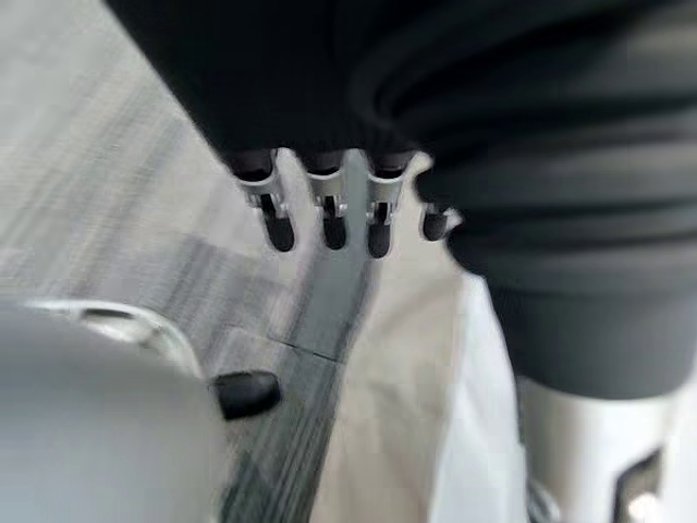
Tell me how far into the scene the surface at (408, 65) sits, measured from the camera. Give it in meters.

roughly 0.05 m

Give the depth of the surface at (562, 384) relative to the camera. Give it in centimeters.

roughly 7 cm

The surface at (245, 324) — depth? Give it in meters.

roughly 0.53 m

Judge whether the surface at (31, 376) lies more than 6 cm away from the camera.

yes

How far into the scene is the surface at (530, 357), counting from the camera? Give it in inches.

roughly 3 in

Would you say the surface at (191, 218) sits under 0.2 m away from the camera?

no

